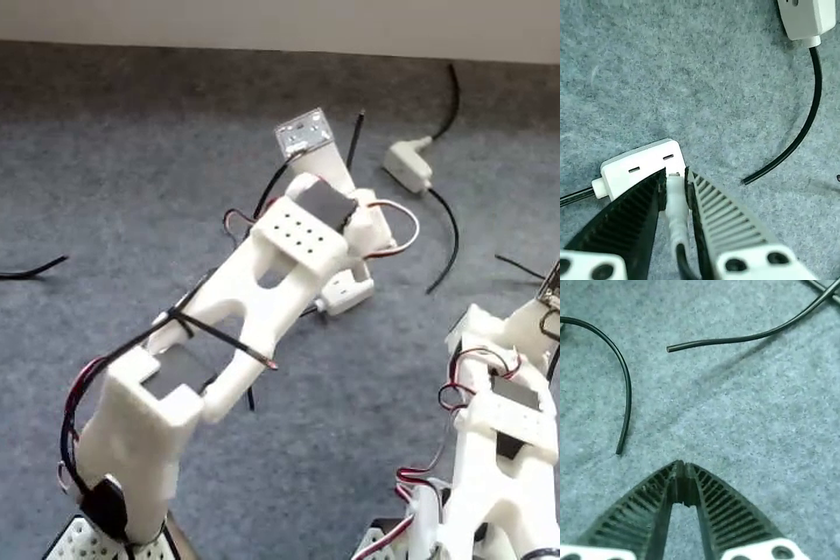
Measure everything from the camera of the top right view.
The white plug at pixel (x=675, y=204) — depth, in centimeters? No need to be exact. 12 cm
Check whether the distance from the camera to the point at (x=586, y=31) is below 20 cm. Yes
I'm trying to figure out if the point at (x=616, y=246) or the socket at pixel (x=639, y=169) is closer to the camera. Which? The point at (x=616, y=246)
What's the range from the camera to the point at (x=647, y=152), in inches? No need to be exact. 6 in
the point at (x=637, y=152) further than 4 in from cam Yes
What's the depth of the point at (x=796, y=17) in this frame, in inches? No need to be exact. 8 in
